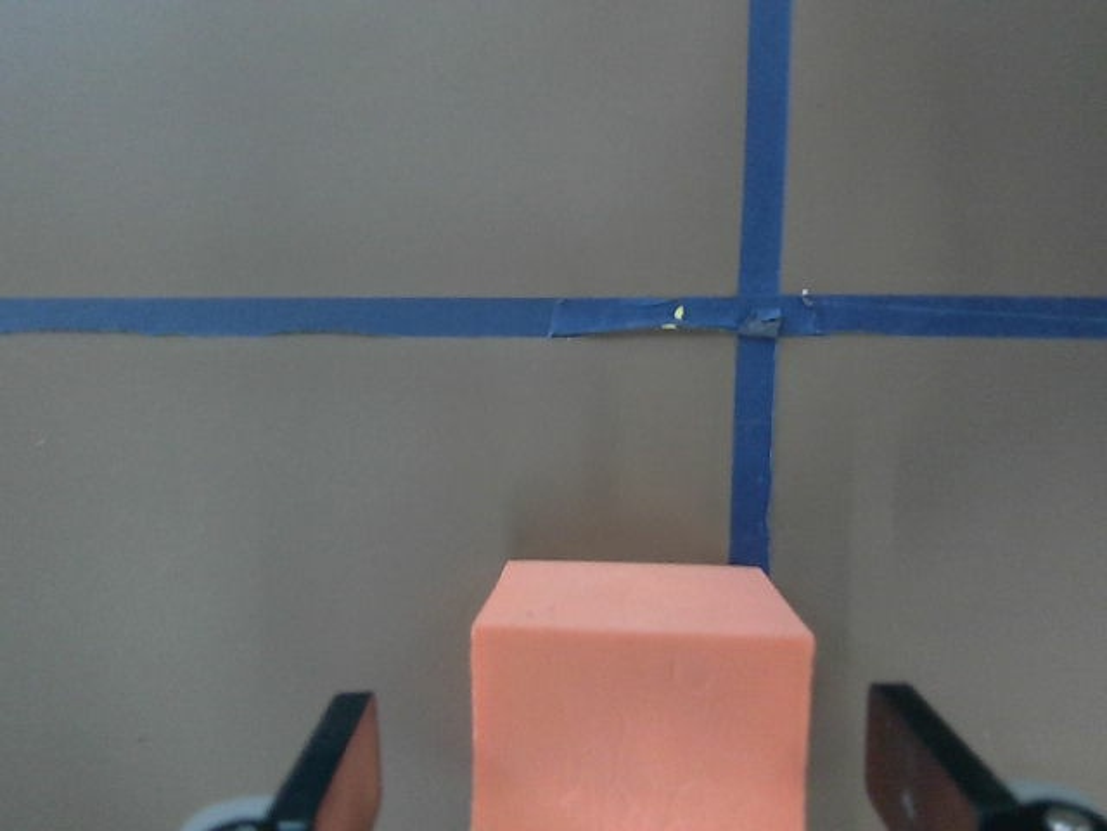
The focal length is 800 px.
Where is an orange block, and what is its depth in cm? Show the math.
Location: (644, 691)
Edge pixels: (473, 695), (808, 695)
Apparent span = 808 − 473 = 335 px
Physical span ≈ 5.8 cm
Distance = focal length × physical span ÷ apparent span = 800 × 5.8 ÷ 335 = 13.9 cm
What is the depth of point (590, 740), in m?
0.140
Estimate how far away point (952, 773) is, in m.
0.114
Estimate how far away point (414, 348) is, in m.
0.202
